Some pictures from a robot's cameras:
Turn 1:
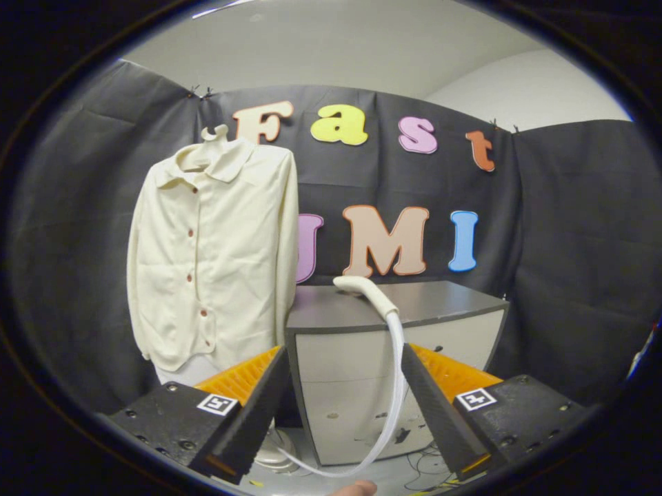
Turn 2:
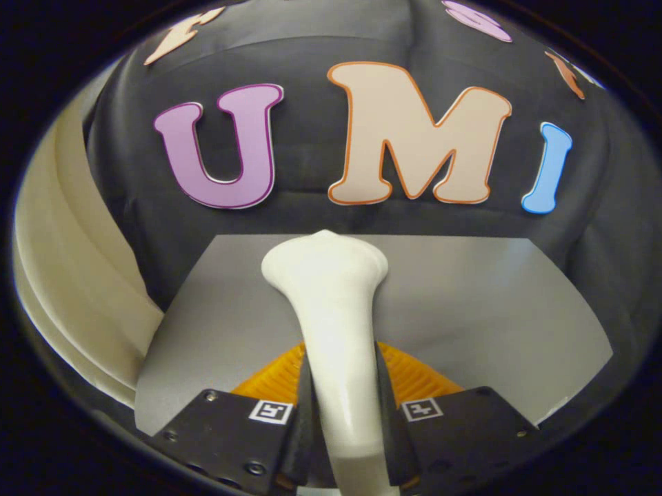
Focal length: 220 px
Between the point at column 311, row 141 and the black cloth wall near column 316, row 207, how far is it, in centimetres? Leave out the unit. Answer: 15.6
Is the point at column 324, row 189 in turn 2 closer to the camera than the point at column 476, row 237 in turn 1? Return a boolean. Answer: True
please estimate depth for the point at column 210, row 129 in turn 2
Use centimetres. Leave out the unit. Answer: 33.8
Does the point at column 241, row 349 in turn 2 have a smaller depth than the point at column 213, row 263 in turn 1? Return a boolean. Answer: True
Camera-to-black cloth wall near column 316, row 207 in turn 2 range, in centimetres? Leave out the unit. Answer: 45.0
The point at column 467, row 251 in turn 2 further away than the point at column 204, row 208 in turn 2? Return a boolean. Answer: False
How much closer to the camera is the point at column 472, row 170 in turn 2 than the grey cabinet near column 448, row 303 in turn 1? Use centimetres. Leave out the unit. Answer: 12.8
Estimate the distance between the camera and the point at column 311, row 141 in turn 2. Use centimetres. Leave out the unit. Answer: 35.2
